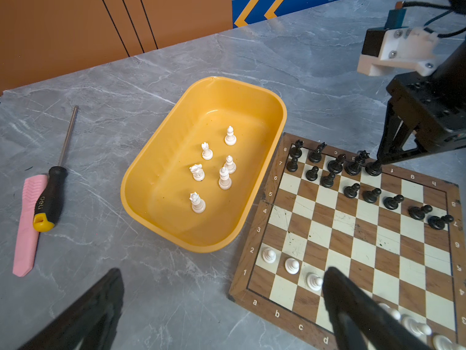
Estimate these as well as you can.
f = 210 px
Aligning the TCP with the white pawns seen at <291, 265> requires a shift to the right.
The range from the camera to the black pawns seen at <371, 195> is 269 mm.
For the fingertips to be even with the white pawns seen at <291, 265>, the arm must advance 97 mm.
